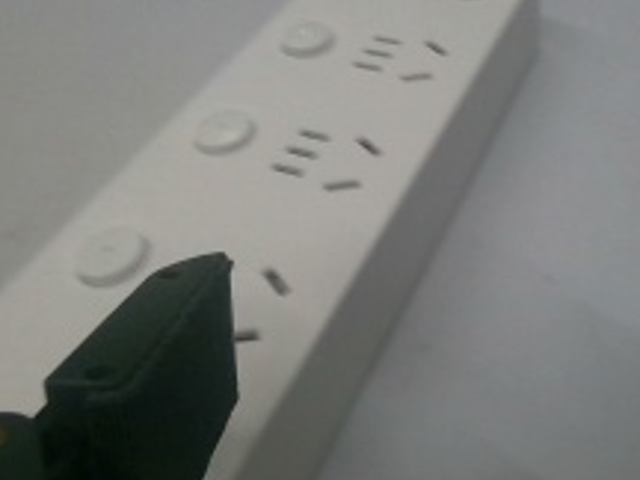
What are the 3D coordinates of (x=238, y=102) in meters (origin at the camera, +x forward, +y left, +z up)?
(0.168, 0.020, 0.035)

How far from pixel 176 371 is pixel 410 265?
0.277 ft

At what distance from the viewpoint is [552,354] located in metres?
0.141

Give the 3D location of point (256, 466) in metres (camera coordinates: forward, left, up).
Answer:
(0.106, 0.010, -0.037)

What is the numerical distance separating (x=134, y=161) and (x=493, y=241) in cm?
9.1

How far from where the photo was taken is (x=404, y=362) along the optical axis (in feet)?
0.478

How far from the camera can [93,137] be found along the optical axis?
0.726 feet

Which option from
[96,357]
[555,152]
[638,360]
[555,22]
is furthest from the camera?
[555,22]

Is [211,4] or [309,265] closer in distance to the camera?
[309,265]

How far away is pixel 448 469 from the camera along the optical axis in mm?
128

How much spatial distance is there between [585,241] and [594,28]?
0.329 feet

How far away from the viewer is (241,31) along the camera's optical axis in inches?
9.90

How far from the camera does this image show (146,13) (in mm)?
271

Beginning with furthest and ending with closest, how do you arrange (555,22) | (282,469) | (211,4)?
(211,4)
(555,22)
(282,469)

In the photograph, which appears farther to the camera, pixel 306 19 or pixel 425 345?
pixel 306 19

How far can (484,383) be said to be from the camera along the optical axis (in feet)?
0.456

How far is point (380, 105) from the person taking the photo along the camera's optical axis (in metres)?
0.157

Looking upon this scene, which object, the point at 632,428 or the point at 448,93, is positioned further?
the point at 448,93

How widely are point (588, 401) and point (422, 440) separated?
3.6 centimetres

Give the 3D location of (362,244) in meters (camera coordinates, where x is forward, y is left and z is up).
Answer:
(0.129, -0.009, -0.001)

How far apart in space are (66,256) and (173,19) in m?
0.156

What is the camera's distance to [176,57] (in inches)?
9.71

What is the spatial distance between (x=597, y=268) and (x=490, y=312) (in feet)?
0.098
